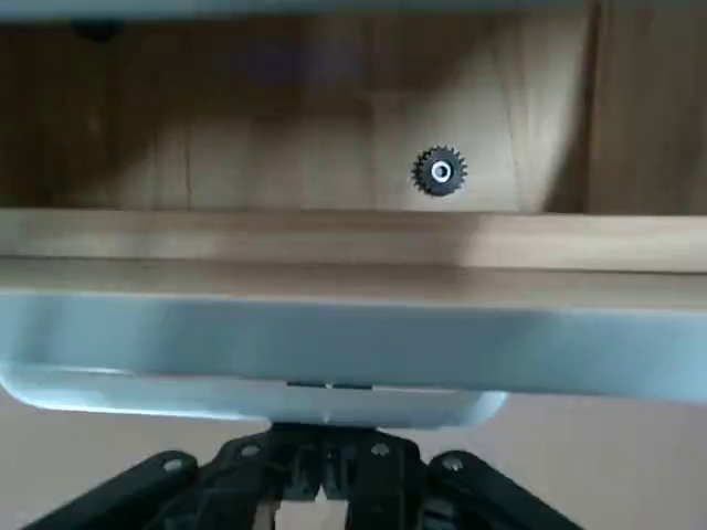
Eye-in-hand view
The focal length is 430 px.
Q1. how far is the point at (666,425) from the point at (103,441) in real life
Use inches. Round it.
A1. Straight line: 21 in.

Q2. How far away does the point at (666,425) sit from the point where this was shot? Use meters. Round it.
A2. It's about 0.38 m away.

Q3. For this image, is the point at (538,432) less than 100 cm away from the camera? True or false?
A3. true

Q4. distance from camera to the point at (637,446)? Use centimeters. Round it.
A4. The point at (637,446) sits about 38 cm away.

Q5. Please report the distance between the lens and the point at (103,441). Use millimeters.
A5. That's 439 mm.

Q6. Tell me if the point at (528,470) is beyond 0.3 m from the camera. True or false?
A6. true

